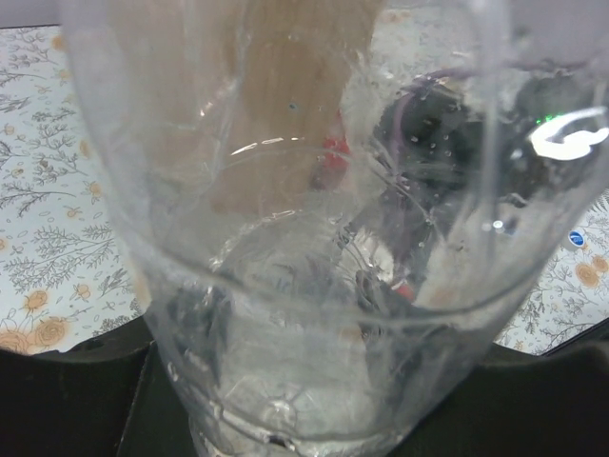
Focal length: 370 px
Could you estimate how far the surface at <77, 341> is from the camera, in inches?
15.1 inches, roughly.
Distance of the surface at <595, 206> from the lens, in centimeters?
64.4 centimeters or so.
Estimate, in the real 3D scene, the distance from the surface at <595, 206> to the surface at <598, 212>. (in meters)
About 0.013 meters apart.
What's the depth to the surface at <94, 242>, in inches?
About 17.1 inches from the camera.
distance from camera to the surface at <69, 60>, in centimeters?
The depth is 54.4 centimeters.
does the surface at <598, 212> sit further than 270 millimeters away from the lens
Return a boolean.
true
